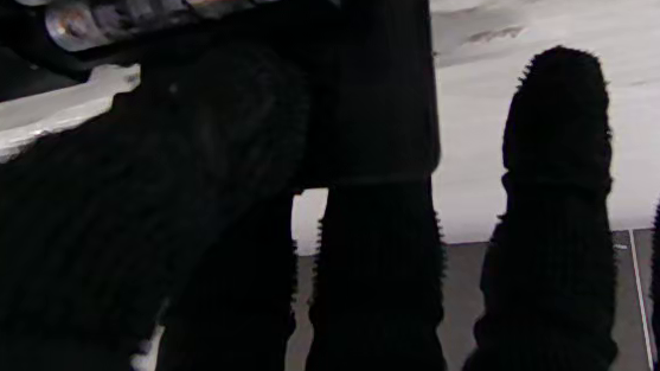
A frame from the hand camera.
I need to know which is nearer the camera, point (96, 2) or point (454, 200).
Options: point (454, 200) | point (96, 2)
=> point (96, 2)
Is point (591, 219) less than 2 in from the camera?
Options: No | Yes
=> No
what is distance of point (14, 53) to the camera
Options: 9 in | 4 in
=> 4 in
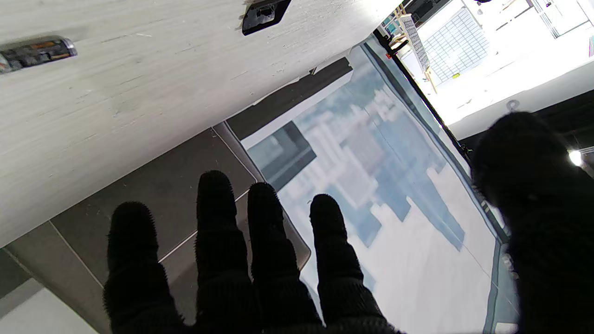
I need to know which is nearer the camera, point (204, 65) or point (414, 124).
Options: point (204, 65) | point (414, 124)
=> point (204, 65)
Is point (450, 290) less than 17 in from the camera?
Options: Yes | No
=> No
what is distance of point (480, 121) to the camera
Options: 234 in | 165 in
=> 165 in
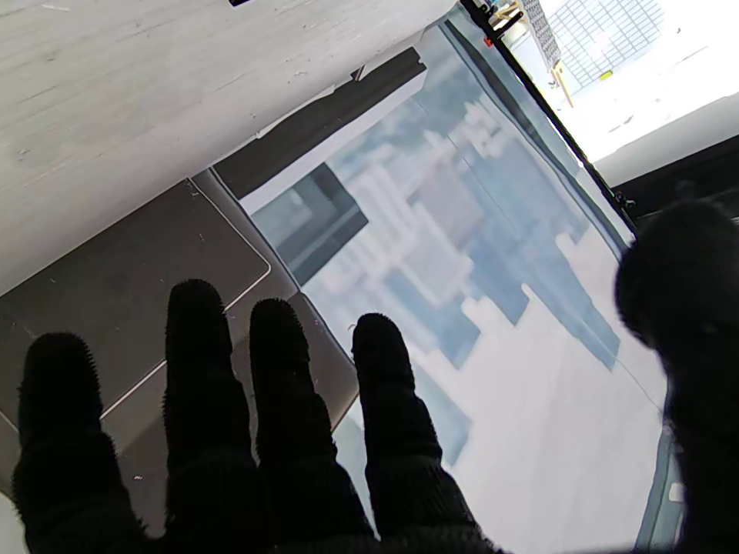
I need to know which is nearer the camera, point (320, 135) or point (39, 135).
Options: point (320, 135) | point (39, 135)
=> point (39, 135)
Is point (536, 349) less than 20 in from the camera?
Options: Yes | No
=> No
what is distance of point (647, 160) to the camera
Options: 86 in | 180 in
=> 180 in
